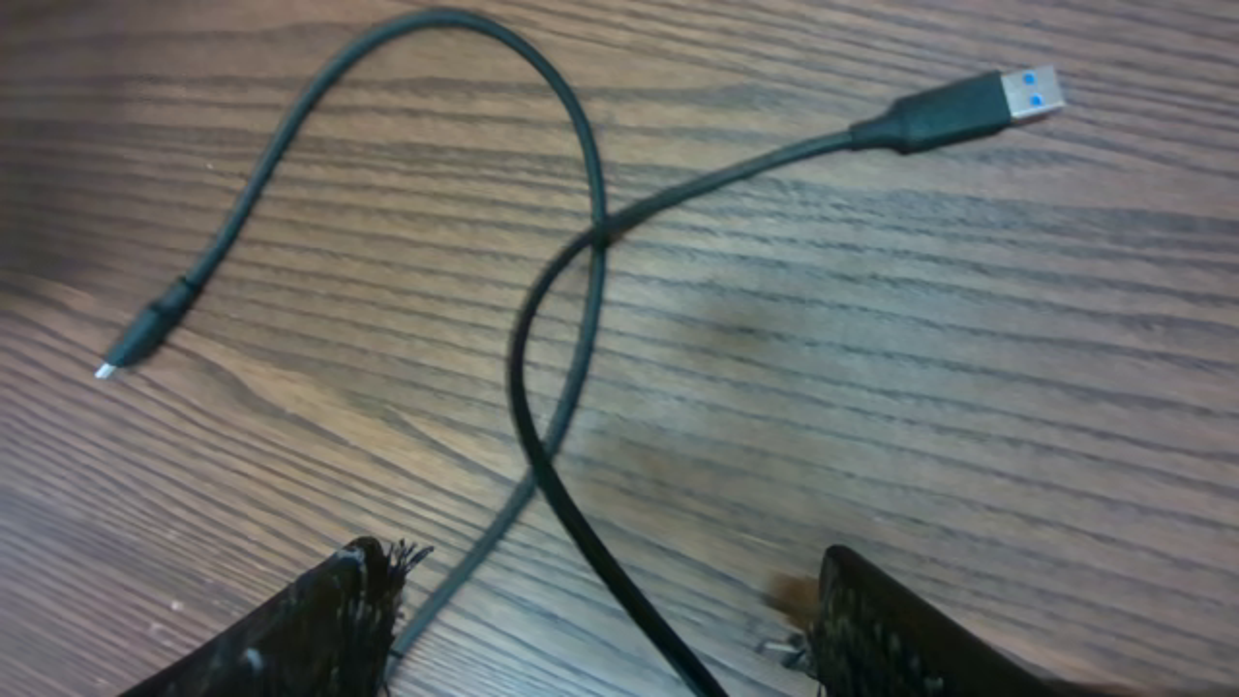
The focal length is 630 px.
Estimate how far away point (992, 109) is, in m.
0.155
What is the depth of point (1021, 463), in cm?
15.7
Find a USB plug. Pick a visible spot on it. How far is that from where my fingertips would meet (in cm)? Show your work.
Where the fingertips would meet: at (612, 576), depth: about 9.5 cm
USB plug: at (961, 113), depth: about 15.7 cm
Ahead = object depth - fingertip depth = 15.7 - 9.5 = 6.2 cm
Right of the fingertips: about 8.8 cm
Down from the fingertips: about -9.3 cm
Distance = sqrt(ahead^2 + right^2 + down^2) = sqrt(6.2^2 + 8.8^2 + (-9.3)^2) = 14.2 cm
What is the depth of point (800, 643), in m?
0.165
